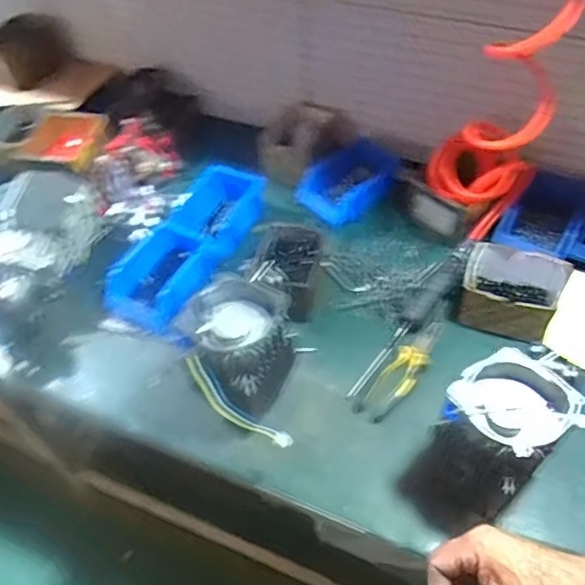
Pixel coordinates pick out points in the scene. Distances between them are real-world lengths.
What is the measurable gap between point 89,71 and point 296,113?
0.50 metres

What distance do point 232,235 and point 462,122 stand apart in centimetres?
51.6

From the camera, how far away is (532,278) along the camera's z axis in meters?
0.94

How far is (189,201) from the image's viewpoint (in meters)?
1.12

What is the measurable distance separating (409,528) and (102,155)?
908mm

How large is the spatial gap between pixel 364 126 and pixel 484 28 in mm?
308

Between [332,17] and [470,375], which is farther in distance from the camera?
[332,17]

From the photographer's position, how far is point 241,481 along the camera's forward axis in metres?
0.82

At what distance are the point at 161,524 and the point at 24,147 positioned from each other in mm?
943

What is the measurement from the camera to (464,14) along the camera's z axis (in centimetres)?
95.5

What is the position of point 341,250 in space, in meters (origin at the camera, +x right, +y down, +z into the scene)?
(0.093, -0.078, 1.055)

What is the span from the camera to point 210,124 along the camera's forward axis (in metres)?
1.32

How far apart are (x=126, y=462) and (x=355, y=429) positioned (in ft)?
2.82

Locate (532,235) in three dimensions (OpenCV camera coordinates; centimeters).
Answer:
(44.9, -10.6, 103.7)

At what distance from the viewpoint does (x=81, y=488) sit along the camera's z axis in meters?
1.44

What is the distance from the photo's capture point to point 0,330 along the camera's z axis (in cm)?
96.7

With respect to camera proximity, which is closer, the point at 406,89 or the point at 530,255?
the point at 530,255

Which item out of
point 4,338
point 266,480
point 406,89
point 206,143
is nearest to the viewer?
point 266,480

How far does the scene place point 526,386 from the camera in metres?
0.67

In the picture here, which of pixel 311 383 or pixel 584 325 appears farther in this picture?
pixel 584 325

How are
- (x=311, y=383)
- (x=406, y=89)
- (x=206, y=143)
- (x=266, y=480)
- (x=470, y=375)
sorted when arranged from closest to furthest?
(x=470, y=375), (x=266, y=480), (x=311, y=383), (x=406, y=89), (x=206, y=143)

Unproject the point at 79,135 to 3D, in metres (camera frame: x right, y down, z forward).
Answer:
(-0.447, -0.328, 1.202)

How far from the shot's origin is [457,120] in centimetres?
112.7
